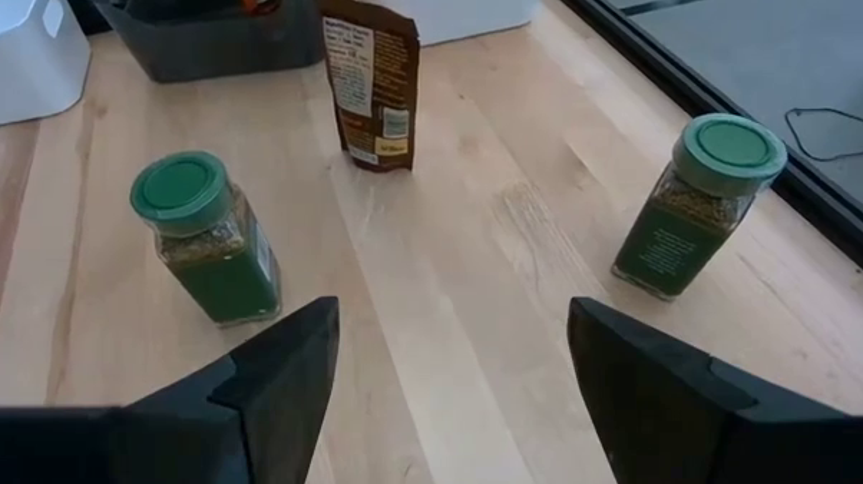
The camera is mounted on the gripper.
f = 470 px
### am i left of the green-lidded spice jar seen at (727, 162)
yes

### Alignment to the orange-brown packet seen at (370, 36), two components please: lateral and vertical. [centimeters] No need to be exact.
The end effector points straight at the orange-brown packet seen at (370, 36) after shifting 4 cm to the left and 7 cm up.

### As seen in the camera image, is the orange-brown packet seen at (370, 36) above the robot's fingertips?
Yes.

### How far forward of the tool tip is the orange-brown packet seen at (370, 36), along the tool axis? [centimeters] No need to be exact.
The forward offset of the orange-brown packet seen at (370, 36) from the gripper's fingertips along the tool axis is 23 cm.

